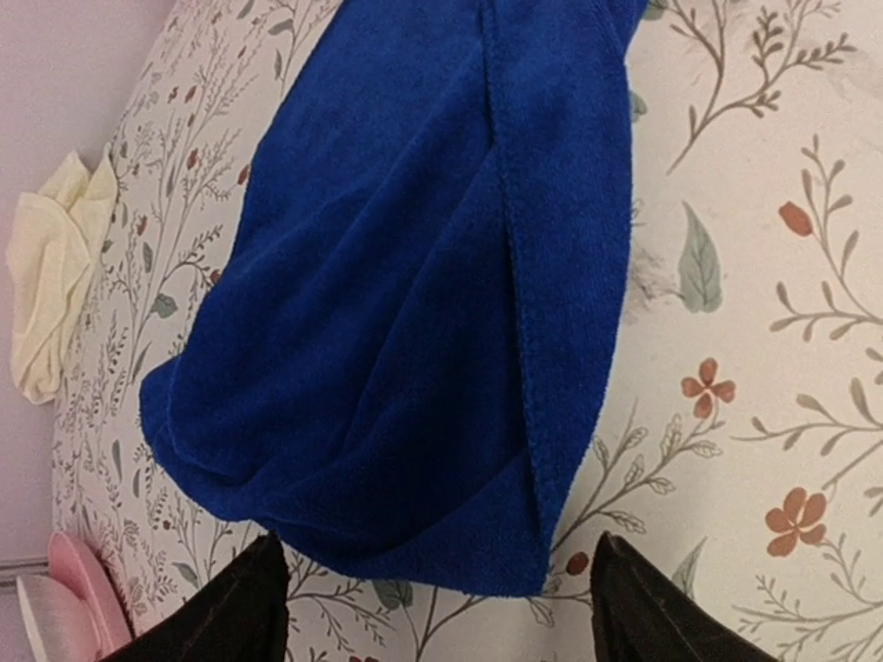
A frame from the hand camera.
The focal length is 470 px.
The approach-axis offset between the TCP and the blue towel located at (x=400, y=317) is 7.7 cm.
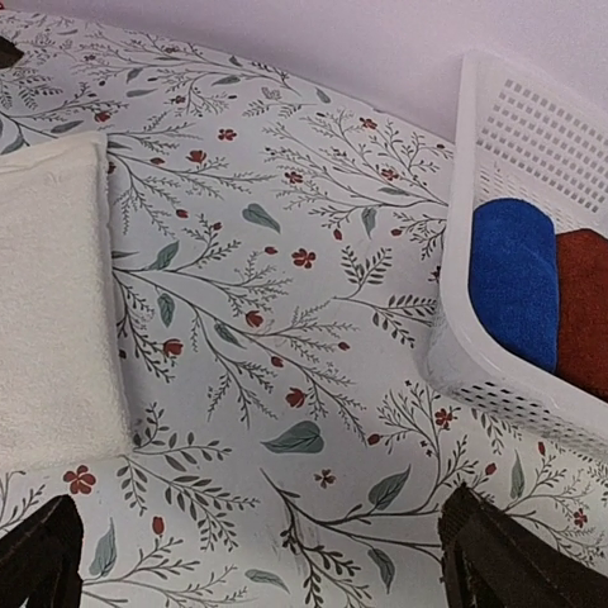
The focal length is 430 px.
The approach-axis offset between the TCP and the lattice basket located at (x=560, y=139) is 31.5 cm.
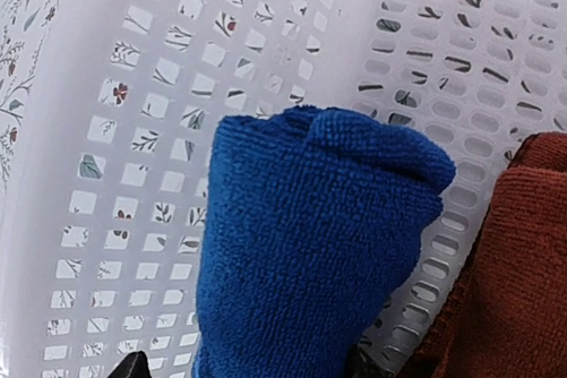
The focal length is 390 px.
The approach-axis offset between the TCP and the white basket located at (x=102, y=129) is 3.2 cm.
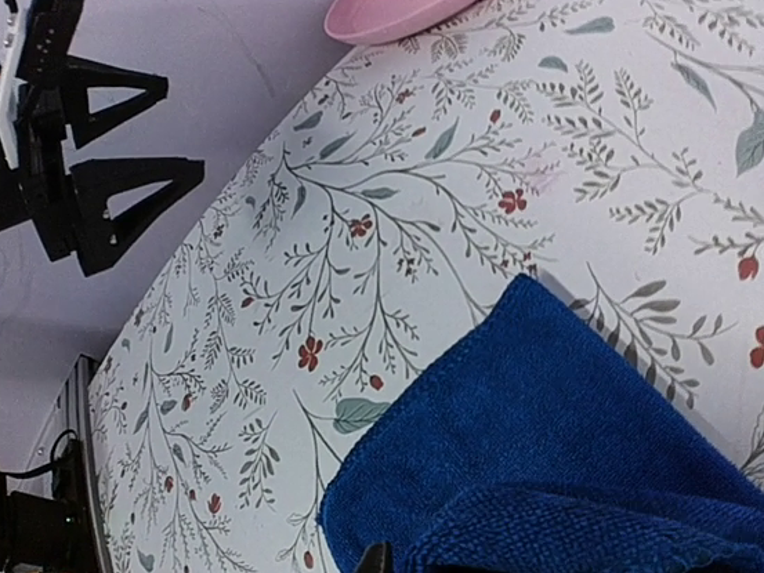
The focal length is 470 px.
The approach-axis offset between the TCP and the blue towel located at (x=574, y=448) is 5.2 cm.
